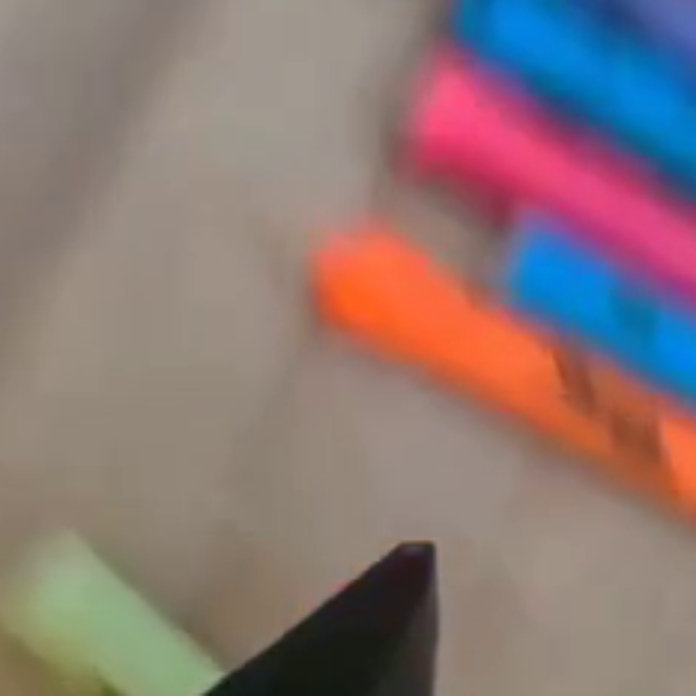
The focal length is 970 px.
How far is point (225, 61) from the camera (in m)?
0.174
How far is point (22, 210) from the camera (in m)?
0.164
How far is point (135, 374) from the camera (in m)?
0.170
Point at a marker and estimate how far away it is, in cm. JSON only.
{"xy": [392, 300], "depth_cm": 17.2}
